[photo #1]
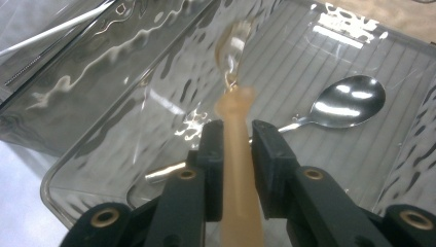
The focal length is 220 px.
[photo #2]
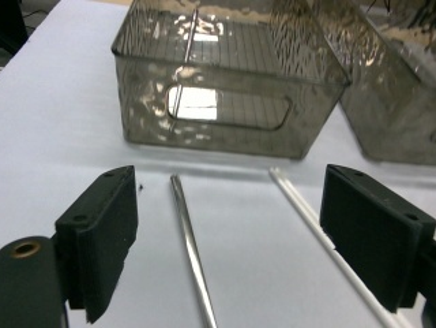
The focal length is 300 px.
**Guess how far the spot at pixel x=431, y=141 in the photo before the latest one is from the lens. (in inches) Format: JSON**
{"estimate_in": 5.4}

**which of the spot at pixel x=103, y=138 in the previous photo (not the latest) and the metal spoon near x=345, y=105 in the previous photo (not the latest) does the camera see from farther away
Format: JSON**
{"estimate": "metal spoon near x=345, y=105 in the previous photo (not the latest)"}

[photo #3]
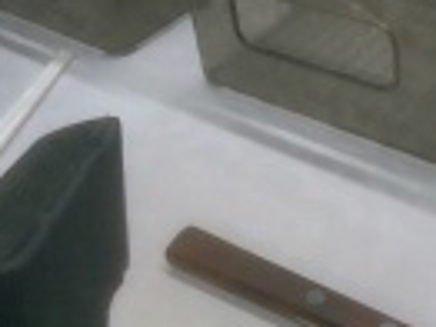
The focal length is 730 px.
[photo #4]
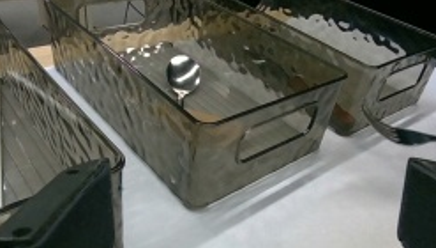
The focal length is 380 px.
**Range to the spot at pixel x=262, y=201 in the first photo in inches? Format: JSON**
{"estimate_in": 3.1}

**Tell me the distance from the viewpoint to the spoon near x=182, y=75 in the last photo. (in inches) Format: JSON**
{"estimate_in": 15.6}

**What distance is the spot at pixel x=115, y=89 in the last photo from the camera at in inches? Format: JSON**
{"estimate_in": 12.1}

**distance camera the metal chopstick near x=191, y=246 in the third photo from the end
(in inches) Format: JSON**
{"estimate_in": 7.1}

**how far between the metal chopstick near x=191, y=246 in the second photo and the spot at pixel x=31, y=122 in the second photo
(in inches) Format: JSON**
{"estimate_in": 6.4}

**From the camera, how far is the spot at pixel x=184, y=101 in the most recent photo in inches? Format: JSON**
{"estimate_in": 15.3}

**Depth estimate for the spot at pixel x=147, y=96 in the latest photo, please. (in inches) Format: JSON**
{"estimate_in": 10.6}

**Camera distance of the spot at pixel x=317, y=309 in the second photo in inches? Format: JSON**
{"estimate_in": 6.7}

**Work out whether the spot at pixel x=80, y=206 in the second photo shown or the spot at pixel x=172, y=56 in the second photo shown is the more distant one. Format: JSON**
{"estimate": "spot at pixel x=172, y=56 in the second photo shown"}

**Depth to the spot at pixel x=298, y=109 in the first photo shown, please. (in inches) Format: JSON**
{"estimate_in": 7.2}

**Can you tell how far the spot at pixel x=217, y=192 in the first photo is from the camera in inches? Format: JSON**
{"estimate_in": 2.9}

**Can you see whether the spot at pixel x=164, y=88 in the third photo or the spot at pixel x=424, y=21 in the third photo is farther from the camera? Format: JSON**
{"estimate": "spot at pixel x=164, y=88 in the third photo"}

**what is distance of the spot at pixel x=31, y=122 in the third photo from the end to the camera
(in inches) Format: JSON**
{"estimate_in": 9.0}

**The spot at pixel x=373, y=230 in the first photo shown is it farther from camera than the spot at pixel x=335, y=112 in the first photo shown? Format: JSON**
{"estimate": false}

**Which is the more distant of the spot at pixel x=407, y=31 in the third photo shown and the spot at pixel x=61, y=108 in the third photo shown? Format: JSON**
{"estimate": "spot at pixel x=61, y=108 in the third photo shown"}

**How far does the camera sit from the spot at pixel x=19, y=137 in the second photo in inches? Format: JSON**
{"estimate_in": 8.5}

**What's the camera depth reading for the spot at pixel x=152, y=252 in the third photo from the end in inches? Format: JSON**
{"estimate_in": 6.9}

